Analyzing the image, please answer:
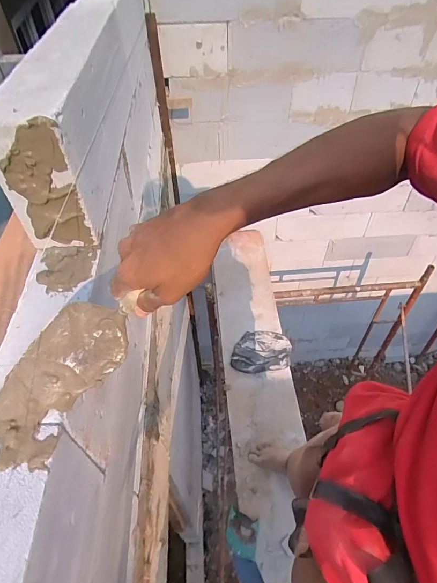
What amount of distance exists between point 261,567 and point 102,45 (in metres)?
1.504

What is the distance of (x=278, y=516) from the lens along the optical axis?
1.266 metres

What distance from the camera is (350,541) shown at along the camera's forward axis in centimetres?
37.0

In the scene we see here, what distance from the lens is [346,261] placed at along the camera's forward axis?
261.7 cm

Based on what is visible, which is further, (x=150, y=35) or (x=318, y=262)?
(x=318, y=262)

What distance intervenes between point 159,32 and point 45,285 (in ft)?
4.264

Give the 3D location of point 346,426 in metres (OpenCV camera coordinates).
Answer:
(0.181, 0.191, 0.507)

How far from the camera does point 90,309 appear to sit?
0.418m

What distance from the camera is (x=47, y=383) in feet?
1.324

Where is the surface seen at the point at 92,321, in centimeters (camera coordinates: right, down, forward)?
(-14.3, 3.4, 41.9)

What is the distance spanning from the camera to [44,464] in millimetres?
371

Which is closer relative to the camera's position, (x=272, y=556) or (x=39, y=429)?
(x=39, y=429)

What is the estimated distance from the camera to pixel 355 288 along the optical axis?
79.75 inches

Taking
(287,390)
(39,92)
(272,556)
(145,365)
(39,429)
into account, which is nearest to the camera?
(39,429)

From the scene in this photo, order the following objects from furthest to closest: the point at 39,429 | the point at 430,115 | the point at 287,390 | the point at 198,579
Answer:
the point at 198,579, the point at 287,390, the point at 39,429, the point at 430,115

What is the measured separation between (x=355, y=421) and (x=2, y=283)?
42.79 inches

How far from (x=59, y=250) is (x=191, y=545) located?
2.539 metres

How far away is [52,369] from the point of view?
1.338ft

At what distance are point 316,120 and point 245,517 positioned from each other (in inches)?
74.82

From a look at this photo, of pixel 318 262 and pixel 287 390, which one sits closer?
pixel 287 390

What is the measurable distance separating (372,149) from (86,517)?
538 mm

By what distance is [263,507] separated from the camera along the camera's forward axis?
1.295 metres

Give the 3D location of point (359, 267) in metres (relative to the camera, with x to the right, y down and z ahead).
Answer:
(1.042, -0.174, 2.645)
